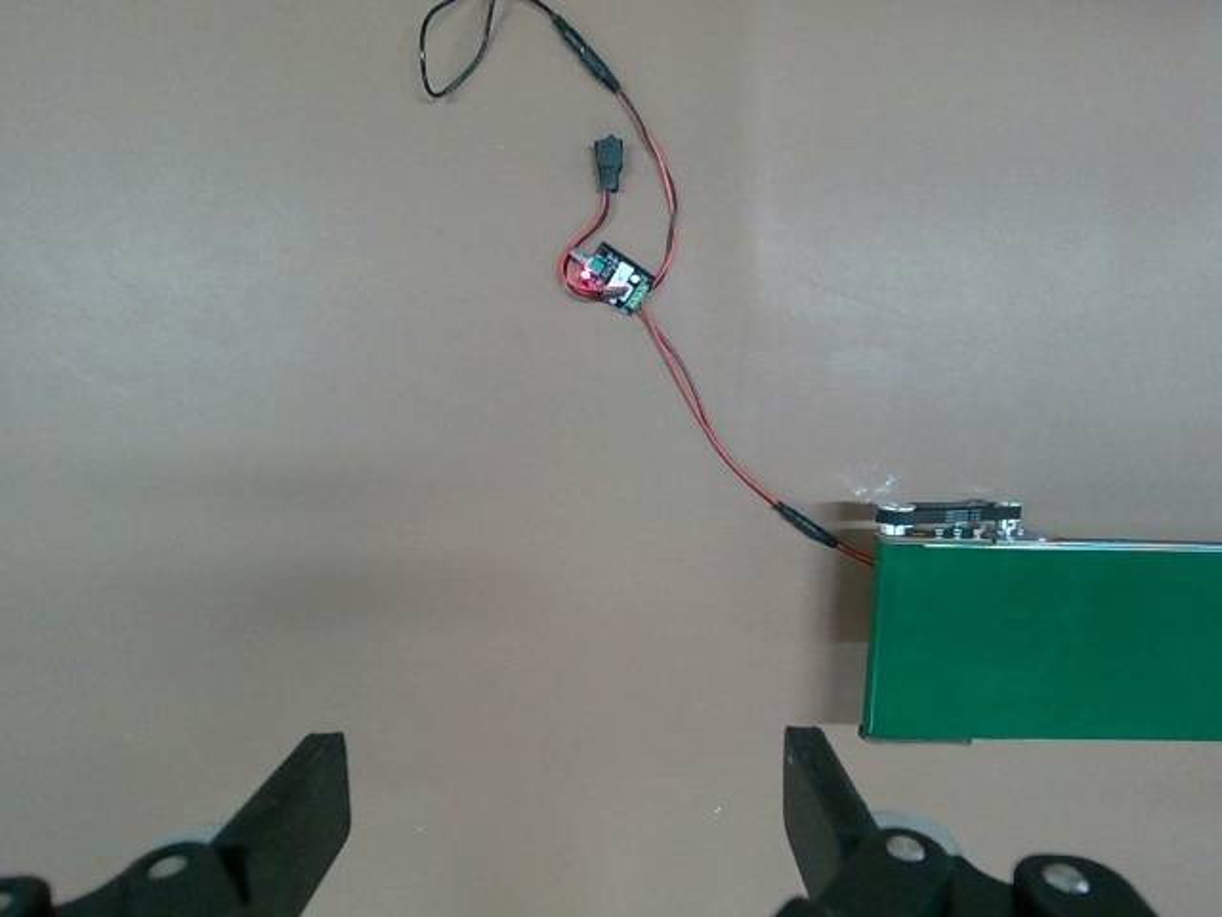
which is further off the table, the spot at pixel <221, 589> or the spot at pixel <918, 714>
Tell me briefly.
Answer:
The one that's higher is the spot at pixel <918, 714>.
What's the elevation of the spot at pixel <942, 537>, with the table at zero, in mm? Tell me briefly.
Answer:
The spot at pixel <942, 537> is 55 mm above the table.
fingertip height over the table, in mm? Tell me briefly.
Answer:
The fingertips are 428 mm off the table.
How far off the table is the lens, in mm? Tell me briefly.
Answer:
The camera is 582 mm above the table.
